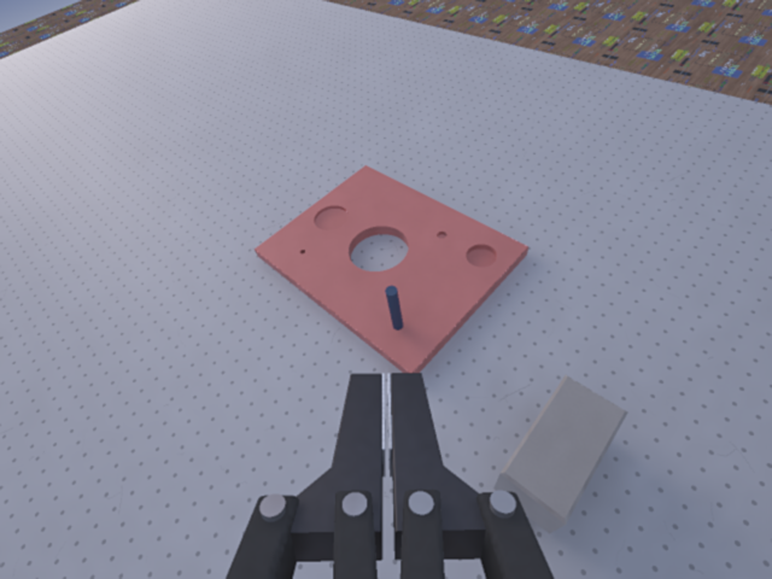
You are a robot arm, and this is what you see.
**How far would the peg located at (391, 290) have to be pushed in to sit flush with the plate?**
39mm

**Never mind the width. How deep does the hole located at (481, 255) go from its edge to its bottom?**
5mm

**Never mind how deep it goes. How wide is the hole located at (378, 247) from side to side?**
46mm

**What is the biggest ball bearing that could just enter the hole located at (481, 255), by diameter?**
22mm

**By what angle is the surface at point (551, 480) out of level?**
0 degrees

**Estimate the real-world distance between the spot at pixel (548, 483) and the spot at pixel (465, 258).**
155mm

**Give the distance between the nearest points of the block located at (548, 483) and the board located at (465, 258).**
69mm

